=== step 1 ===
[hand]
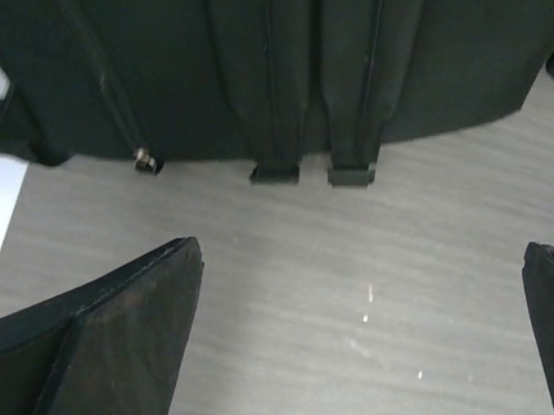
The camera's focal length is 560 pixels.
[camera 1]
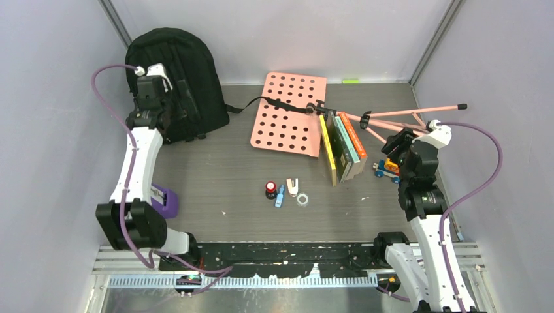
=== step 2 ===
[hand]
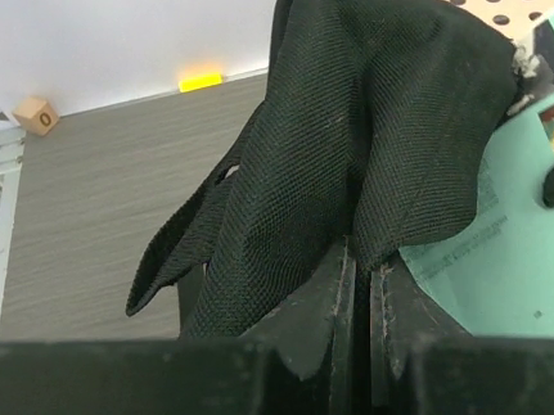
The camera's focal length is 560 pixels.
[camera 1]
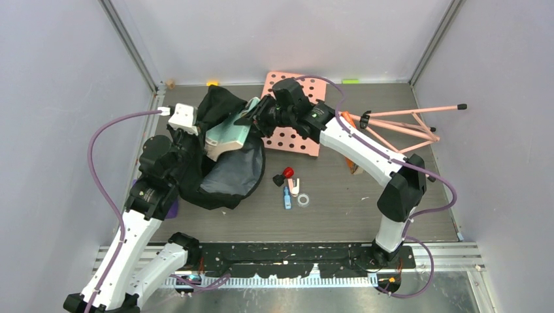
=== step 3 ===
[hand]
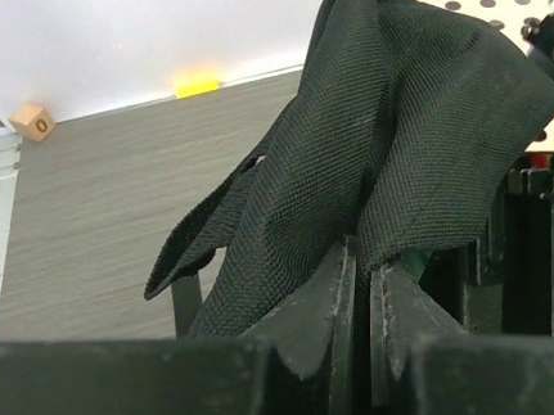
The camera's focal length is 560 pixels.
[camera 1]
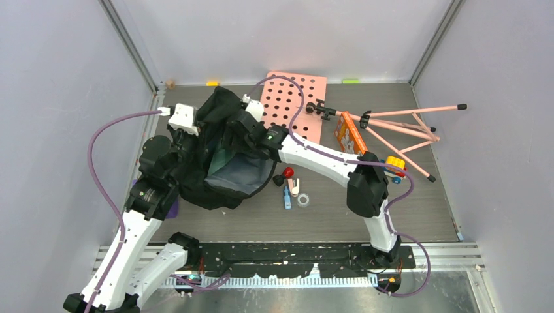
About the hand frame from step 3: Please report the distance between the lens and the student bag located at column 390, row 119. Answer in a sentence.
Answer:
The student bag located at column 390, row 119 is at a depth of 147 millimetres.
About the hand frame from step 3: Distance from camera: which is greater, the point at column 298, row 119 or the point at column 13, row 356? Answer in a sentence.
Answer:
Between the point at column 298, row 119 and the point at column 13, row 356, the one lying at greater depth is the point at column 298, row 119.
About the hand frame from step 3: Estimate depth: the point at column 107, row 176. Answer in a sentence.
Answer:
Seen from the camera, the point at column 107, row 176 lies at a depth of 642 millimetres.
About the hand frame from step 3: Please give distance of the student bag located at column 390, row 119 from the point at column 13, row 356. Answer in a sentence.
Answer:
A string stretched from the student bag located at column 390, row 119 to the point at column 13, row 356 would measure 124 millimetres.
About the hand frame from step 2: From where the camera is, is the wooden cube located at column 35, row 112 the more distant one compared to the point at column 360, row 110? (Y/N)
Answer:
Y
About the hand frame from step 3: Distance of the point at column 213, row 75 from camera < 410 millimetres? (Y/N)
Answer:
N
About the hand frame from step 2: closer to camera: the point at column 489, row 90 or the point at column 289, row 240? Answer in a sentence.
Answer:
In the depth comparison of the point at column 489, row 90 and the point at column 289, row 240, the closer one is the point at column 289, row 240.
